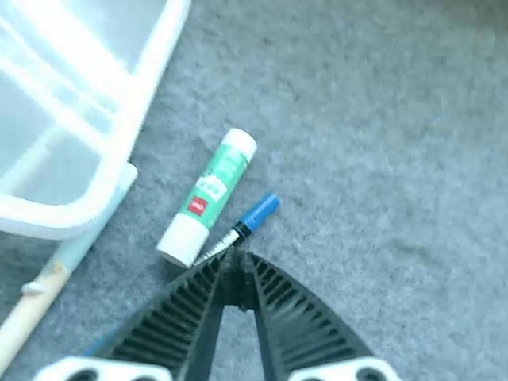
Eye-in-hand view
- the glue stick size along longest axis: 3 in.
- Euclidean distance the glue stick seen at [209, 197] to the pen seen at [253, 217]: 1 in.
